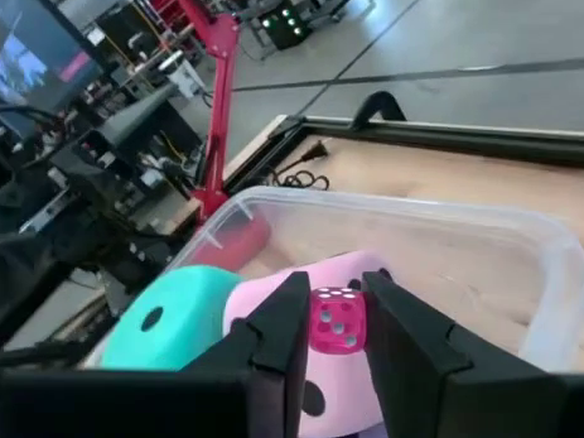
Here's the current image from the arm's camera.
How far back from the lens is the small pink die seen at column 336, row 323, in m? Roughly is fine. 0.10
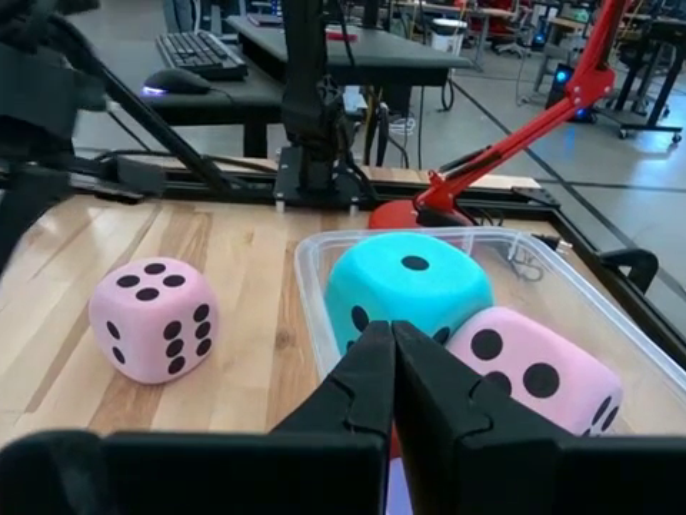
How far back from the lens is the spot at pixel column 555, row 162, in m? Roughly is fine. 3.48
